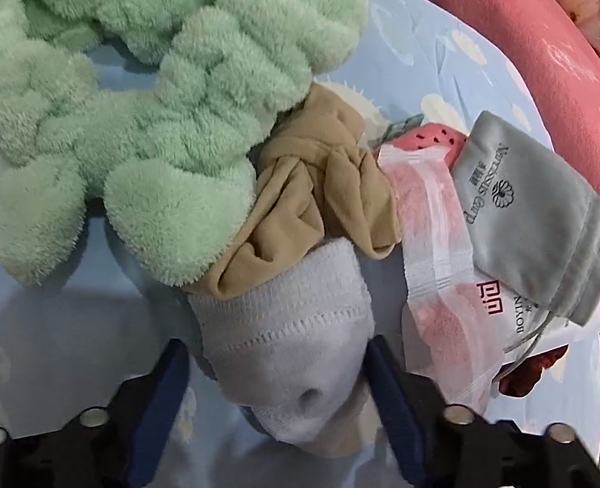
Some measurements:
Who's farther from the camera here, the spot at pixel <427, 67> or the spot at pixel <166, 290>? spot at pixel <427, 67>
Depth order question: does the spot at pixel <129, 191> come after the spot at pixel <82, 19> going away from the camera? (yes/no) No.
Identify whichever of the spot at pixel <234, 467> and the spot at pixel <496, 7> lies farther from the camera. spot at pixel <496, 7>
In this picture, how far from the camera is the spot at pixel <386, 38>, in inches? 9.8
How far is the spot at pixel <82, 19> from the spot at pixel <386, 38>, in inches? 8.4
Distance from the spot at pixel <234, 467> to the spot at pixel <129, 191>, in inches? 4.1
